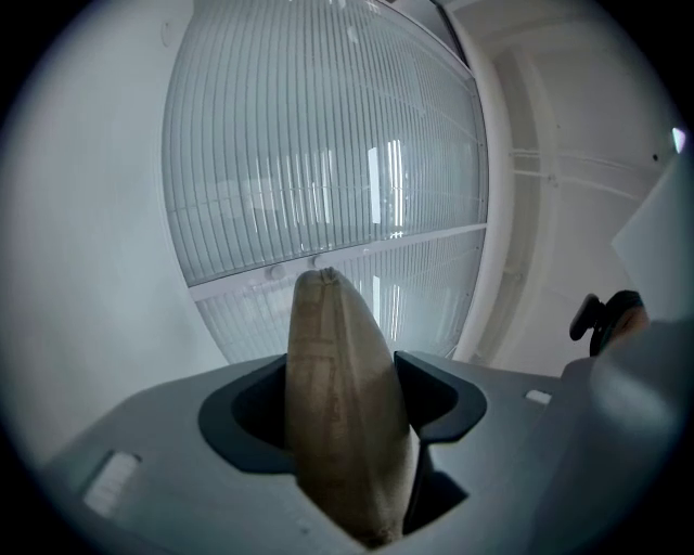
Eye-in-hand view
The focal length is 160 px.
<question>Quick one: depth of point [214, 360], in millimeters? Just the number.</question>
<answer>278</answer>
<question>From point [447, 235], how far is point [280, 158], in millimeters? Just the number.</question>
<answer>694</answer>
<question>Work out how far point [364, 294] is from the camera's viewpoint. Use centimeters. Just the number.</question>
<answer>52.1</answer>
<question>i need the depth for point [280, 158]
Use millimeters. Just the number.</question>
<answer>288</answer>
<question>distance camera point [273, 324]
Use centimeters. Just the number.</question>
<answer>38.7</answer>
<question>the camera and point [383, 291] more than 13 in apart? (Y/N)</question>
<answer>Y</answer>
